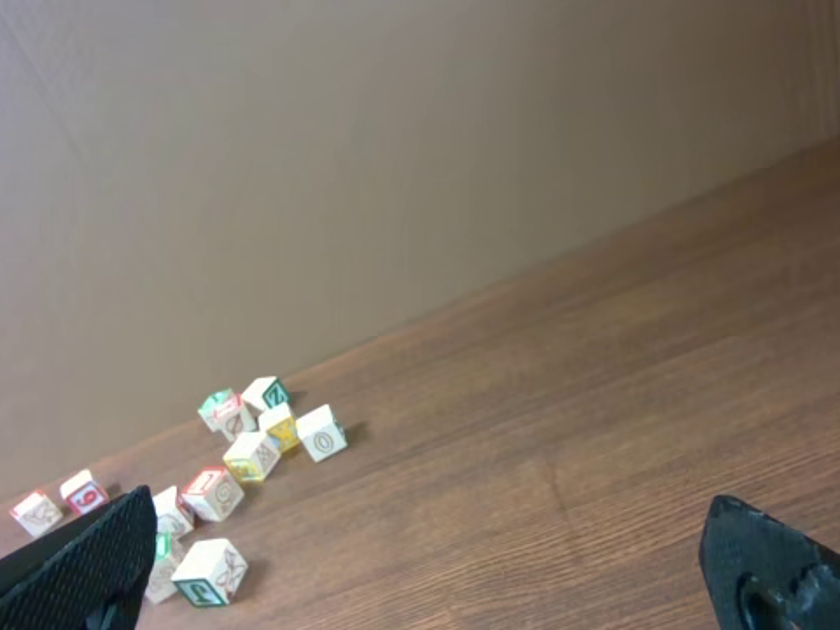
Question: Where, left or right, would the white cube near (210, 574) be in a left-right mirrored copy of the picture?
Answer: right

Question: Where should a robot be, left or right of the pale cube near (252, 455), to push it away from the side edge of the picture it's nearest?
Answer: left

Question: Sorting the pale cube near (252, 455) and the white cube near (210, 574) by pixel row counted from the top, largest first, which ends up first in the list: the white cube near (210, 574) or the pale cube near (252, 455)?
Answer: the white cube

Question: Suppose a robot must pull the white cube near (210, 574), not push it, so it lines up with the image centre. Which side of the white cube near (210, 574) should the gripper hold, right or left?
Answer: right

